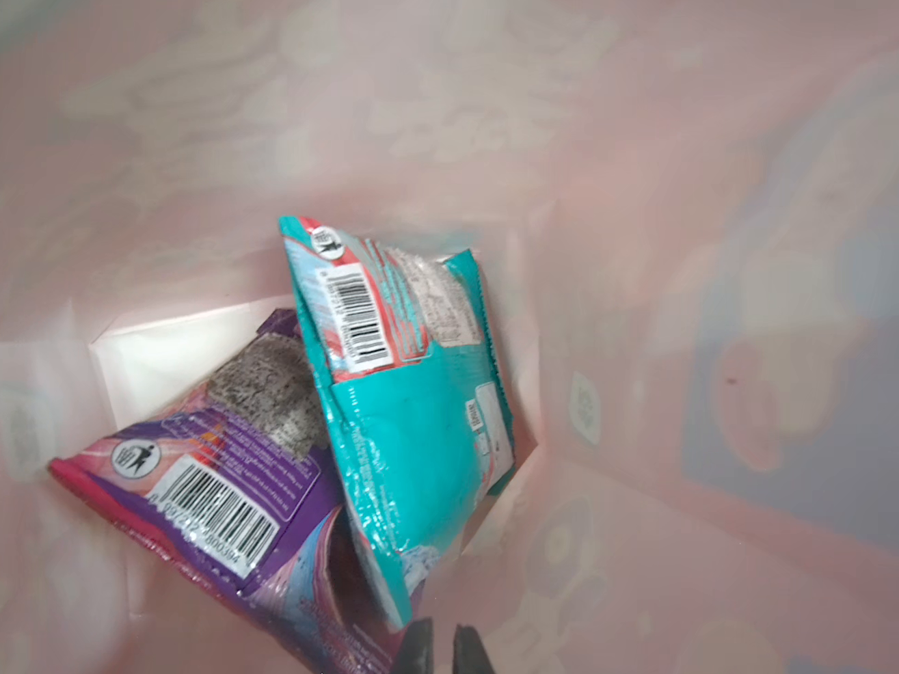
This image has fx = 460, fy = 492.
Across and up/down, how far is the teal packet at [391, 309] from where the TCP is pointing? Tell me briefly.
I'd say 20 mm left and 30 mm up.
How far forward, along the gripper's axis, is the teal packet at [391, 309] from the tips of the jaws? Tell me briefly.
Around 104 mm forward.
